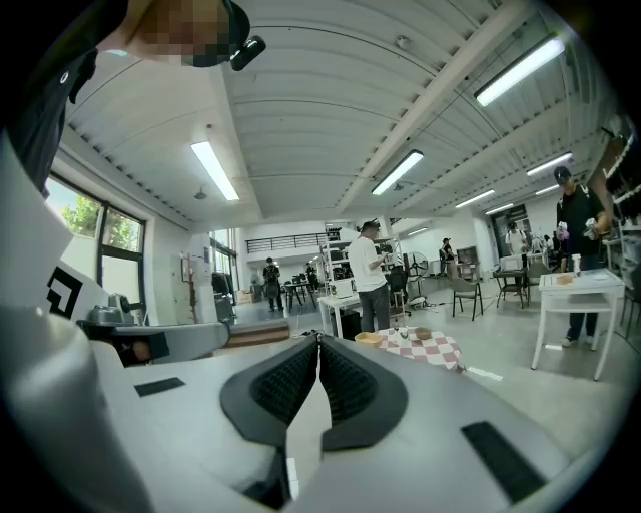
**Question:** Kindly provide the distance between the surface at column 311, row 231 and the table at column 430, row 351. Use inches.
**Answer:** ~203.5 inches

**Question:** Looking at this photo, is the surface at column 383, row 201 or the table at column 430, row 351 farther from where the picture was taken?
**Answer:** The surface at column 383, row 201 is more distant.

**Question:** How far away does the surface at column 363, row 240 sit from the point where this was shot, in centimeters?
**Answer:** It's roughly 190.2 centimeters from the lens.

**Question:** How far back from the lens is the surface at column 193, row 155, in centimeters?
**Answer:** About 138.3 centimeters.

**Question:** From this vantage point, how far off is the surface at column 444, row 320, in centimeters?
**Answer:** I'd estimate 225.2 centimeters.

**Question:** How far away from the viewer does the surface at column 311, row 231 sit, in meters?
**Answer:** Depth: 5.479 meters.

